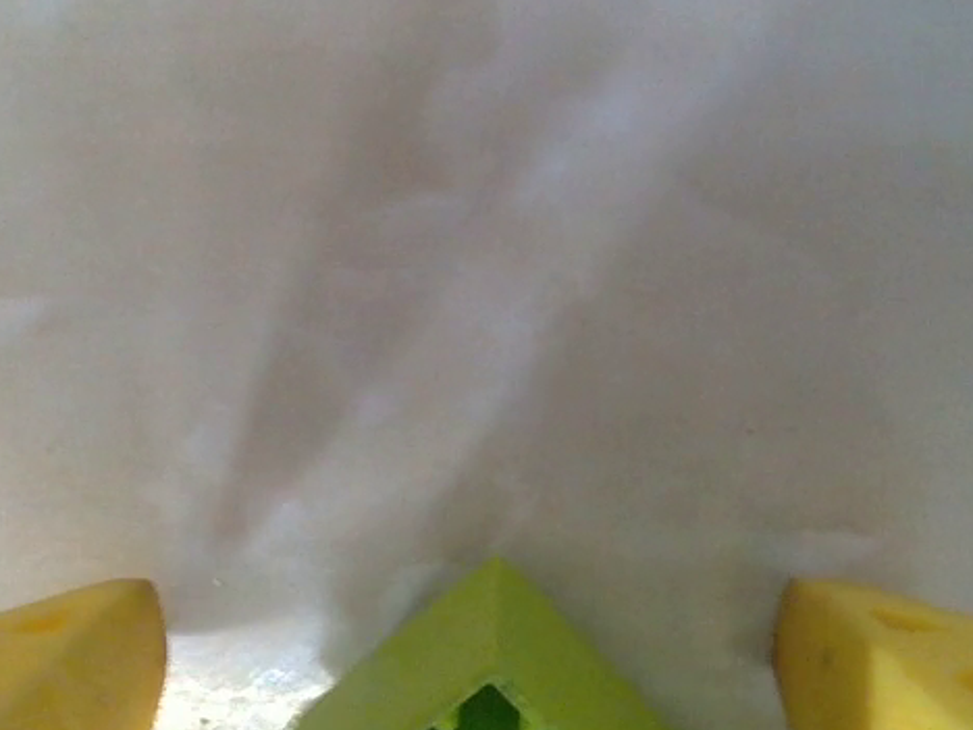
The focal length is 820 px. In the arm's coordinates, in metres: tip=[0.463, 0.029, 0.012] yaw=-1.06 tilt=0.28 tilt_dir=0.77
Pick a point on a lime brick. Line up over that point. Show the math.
Lime brick: at (497, 681)
Going straight down, the gripper lands at: (471, 621)
Gap right in the image ≈ 0.004 m
Gap up in the image ≈ 0.008 m (measured parallel to the ground, though from here the point appears below the landing spot)
Image right, in the arm's axes = (cos(yaw), sin(yaw)) = (cos(-1.06), sin(-1.06)) = (0.489, -0.872)
Image up, in the arm's axes = (-sin(yaw), cos(yaw)) = (0.872, 0.489)
Move = gap right × image right + gap up × image up = 0.004 × (0.489, -0.872) + 0.008 × (0.872, 0.489) = (0.009, 0.000) m
Goal = tip + move = (0.463, 0.029) + (0.009, 0.000) = (0.472, 0.029) m
Length of the move = √(0.009² + 0.000²) = 0.009 m
Lined up already (within 0.02 m)? 0.009 < 0.02, so yes
